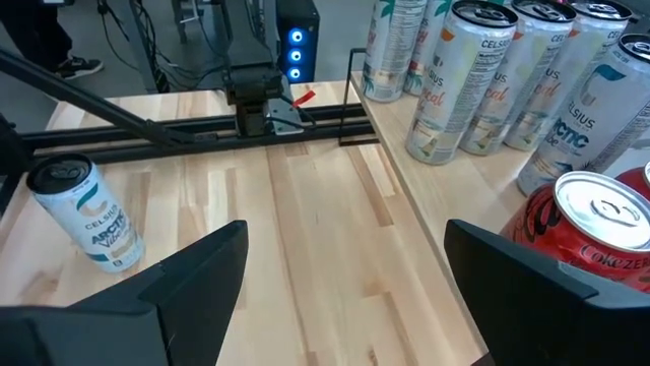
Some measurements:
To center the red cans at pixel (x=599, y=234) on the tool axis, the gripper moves 0.129 metres right and 0.027 metres down.
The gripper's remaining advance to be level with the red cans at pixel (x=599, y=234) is 0.049 metres.
